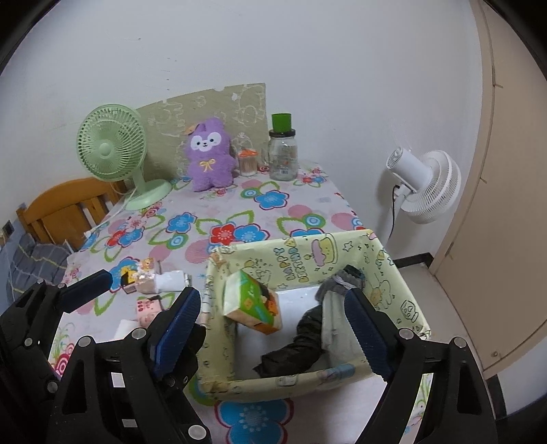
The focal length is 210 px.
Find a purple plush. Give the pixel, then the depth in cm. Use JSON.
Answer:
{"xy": [210, 153], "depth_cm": 53.6}

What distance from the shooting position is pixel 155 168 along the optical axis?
2.118 feet

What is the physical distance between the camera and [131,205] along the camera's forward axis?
1.739 feet

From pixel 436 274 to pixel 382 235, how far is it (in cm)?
61.3

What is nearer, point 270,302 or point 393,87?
point 270,302

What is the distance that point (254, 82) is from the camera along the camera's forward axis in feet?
1.70

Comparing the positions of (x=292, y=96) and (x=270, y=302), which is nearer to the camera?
(x=270, y=302)

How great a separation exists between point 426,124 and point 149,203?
1067 mm

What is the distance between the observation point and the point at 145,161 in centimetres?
62.2

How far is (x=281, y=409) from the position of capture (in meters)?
0.17

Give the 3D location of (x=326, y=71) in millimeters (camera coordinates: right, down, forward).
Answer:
(172, -516, 503)

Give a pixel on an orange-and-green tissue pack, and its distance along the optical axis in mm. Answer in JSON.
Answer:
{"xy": [254, 304], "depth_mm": 215}

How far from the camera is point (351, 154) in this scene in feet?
2.28

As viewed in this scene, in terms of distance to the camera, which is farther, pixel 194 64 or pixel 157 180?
pixel 157 180

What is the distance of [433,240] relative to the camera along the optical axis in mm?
1044

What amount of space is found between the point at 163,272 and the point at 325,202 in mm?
382

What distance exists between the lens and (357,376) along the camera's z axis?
0.406ft

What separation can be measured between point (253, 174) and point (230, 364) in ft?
1.81

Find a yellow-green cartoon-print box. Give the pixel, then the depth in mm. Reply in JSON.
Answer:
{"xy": [307, 259], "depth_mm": 252}

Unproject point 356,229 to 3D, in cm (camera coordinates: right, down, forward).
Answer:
(17.0, -0.9, 40.0)

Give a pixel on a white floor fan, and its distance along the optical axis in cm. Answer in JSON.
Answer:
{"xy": [424, 184], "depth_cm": 56.3}
